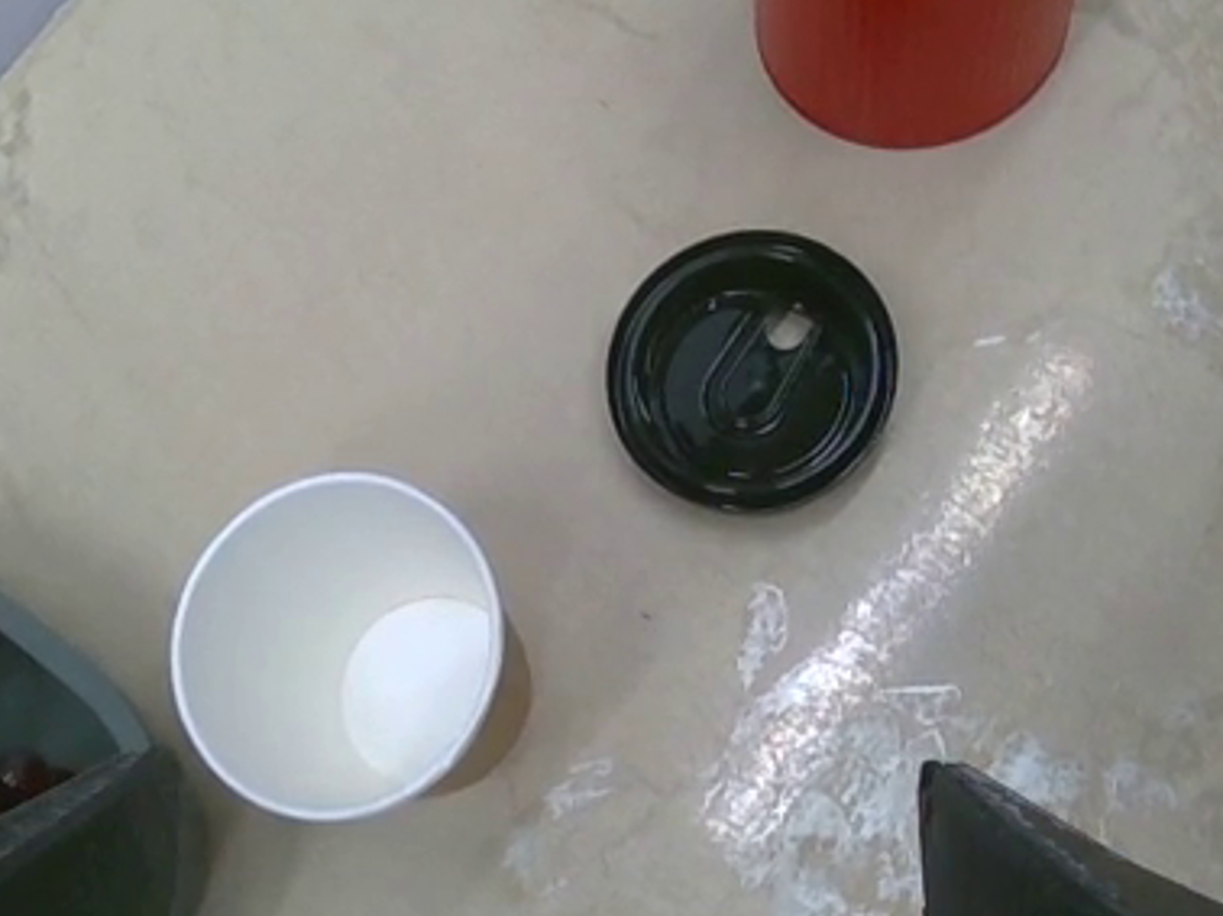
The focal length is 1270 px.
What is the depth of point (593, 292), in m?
0.428
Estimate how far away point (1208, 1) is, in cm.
41.6
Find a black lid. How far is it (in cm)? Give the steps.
Position in the image: (755, 357)
Endpoints: (609, 370), (894, 370)
Apparent size = 894 − 609 = 285 px
Actual size ≈ 8.7 cm
Distance from the camera = focal length × actual size / apparent size = 1270 × 8.7 / 285 = 38.8 cm
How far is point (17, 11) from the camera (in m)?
0.485
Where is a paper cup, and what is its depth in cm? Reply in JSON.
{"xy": [338, 661], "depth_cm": 39.6}
